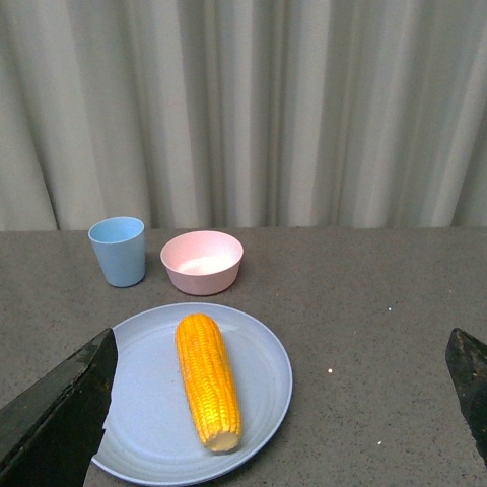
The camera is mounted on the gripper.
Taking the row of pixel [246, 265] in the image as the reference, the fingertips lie below it.
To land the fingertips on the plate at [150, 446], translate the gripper 9.0 cm left, 26.9 cm down and 15.0 cm forward.
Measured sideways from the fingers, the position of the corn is 4.0 cm left.
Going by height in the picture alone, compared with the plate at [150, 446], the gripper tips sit higher.
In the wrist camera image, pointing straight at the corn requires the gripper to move down.
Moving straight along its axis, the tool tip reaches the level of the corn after 19.6 cm.
